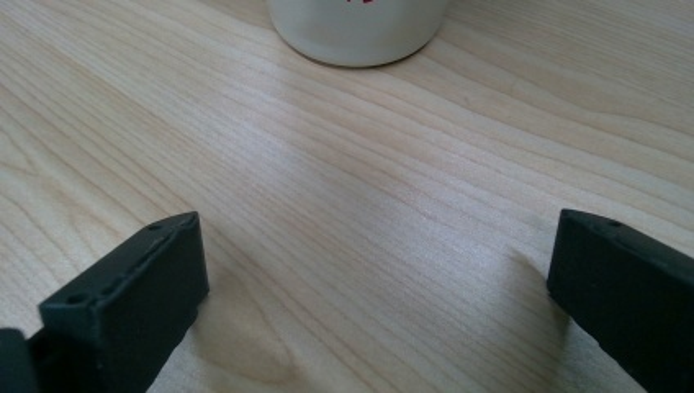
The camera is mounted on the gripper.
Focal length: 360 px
Input: Quick one: depth of point column 540, row 223 (cm)? Tell me briefly.
Output: 10.6 cm.
Input: Estimate the camera's range to point column 432, row 200. (Unit: cm) Tell me briefly.
Output: Close to 10.9 cm.
Input: Can you measure point column 360, row 202 to point column 432, row 200 (cm)? Tell me briefly.
Output: I'd say 2.2 cm.
Input: At what distance from the camera does point column 357, row 215 appear (cm)? Tell me briefly.
Output: It's roughly 10.7 cm from the lens.
Input: What's the depth to point column 360, row 202 (cm)? Tell me briefly.
Output: Estimated at 10.9 cm.
Input: Find the depth of point column 547, row 315. (Unit: cm) Tell me briefly.
Output: Roughly 9.4 cm from the viewpoint.
Input: Point column 331, row 95 is how far from the camera (cm)? Tell me briefly.
Output: Around 12.8 cm.
